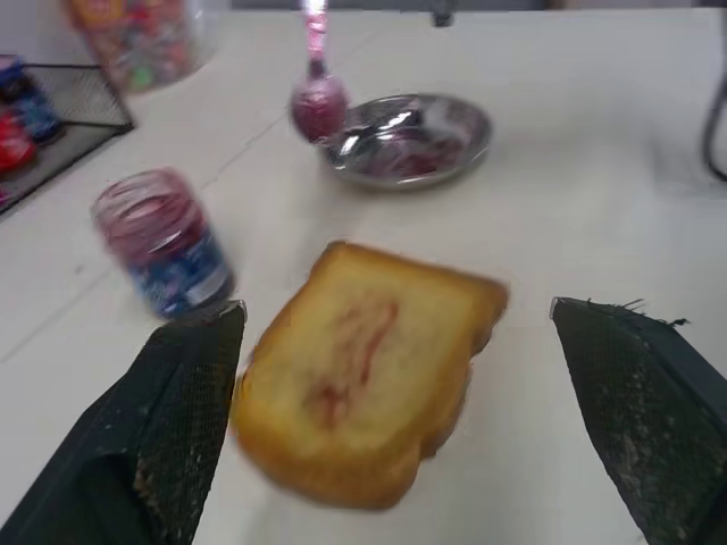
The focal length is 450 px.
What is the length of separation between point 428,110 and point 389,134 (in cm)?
4.1

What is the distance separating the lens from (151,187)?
0.253 m

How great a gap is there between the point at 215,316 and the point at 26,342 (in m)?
0.294

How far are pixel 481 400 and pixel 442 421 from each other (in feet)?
0.109

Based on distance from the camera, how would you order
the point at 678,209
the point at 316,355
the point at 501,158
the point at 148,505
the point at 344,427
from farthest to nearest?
1. the point at 501,158
2. the point at 678,209
3. the point at 316,355
4. the point at 344,427
5. the point at 148,505

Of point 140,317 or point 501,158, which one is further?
point 501,158

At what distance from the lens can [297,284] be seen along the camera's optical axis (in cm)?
29.9

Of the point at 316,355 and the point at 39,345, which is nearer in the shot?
the point at 316,355

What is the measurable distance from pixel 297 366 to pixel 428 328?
69mm

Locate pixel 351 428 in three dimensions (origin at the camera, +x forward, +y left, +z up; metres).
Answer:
(0.199, 0.006, -0.068)

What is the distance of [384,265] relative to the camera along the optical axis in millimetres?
266

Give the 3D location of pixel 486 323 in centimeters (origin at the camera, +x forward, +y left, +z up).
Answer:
(23.4, -6.3, -2.5)

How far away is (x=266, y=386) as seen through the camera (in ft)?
0.727

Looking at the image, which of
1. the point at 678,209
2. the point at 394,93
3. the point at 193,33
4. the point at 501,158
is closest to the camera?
the point at 678,209

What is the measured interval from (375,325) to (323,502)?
0.286ft

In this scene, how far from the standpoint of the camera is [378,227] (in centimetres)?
32.6

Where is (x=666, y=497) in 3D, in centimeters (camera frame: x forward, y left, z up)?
(6.4, -4.4, -3.2)

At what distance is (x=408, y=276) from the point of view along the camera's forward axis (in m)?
0.256

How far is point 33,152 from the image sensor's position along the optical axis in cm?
47.3

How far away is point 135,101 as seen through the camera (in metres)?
0.571

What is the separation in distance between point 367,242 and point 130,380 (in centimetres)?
25.7

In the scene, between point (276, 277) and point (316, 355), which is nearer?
point (316, 355)

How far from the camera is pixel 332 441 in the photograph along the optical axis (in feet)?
0.646
